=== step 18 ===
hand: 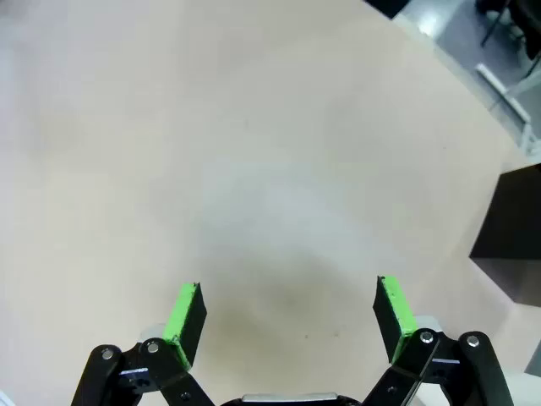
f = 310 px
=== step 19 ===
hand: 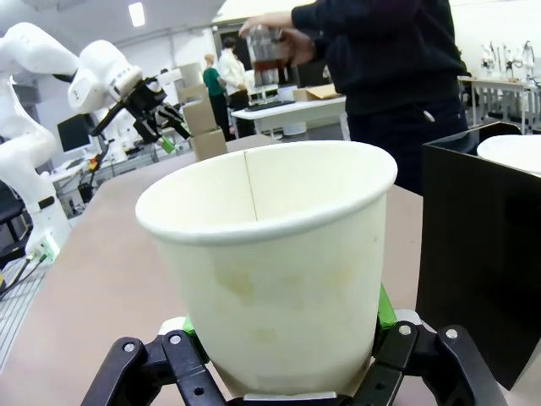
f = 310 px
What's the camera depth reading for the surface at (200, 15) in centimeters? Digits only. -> 499.0
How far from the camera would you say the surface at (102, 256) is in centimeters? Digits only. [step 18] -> 23.1
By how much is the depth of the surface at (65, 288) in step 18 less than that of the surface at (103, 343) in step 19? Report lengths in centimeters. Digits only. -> 3.9
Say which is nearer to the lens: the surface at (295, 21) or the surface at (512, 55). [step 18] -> surface at (295, 21)
